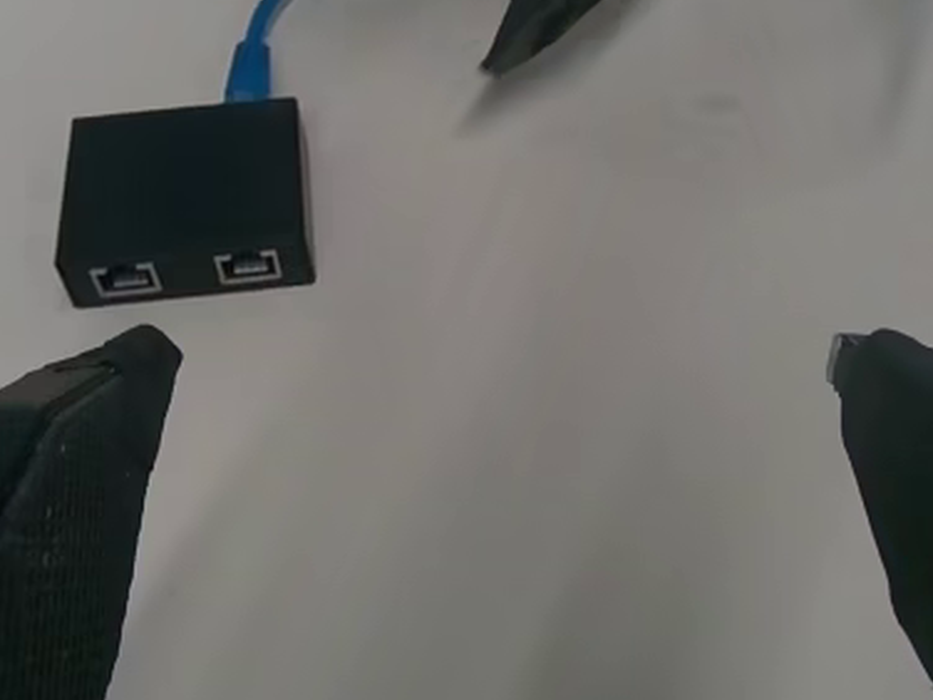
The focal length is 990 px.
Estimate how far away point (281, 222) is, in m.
0.208
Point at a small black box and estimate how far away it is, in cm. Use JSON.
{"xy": [187, 202], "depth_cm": 21.1}
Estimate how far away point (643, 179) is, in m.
0.224
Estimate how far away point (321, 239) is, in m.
0.217
